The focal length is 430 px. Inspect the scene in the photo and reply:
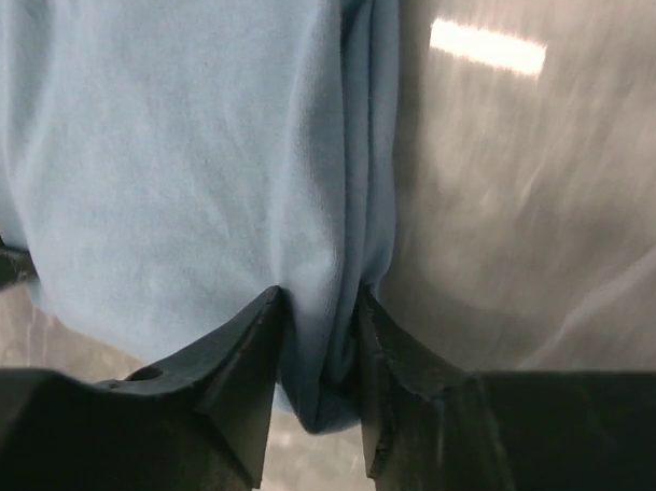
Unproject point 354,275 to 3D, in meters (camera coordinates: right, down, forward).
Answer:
(0.008, 0.009, 0.130)

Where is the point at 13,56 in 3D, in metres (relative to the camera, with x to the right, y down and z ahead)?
(-0.156, -0.094, 0.209)

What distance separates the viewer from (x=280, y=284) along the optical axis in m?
0.14

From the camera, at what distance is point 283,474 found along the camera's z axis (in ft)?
0.72

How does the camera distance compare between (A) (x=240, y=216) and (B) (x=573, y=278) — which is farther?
(A) (x=240, y=216)

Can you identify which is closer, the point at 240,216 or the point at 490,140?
the point at 490,140

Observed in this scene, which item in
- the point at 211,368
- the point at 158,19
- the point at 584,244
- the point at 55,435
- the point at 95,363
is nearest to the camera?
the point at 55,435

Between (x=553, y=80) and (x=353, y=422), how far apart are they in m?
0.12

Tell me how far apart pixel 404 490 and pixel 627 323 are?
0.08m

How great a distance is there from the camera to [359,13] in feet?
0.37

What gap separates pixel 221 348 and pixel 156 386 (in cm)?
2.5

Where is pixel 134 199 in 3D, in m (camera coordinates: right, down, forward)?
(-0.088, -0.021, 0.192)

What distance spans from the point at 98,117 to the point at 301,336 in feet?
0.46

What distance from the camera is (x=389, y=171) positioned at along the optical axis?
12.5 centimetres

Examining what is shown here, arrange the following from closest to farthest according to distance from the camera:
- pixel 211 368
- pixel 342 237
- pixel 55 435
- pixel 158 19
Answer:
pixel 55 435, pixel 211 368, pixel 342 237, pixel 158 19

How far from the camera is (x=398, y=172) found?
0.13 meters

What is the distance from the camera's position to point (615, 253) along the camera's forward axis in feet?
0.33

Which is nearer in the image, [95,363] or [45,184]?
[45,184]

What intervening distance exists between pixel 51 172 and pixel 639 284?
0.26 meters

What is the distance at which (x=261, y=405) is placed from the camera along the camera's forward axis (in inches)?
4.14

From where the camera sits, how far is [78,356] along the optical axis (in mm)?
353

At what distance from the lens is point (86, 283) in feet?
0.76

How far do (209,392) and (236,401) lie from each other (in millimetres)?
14
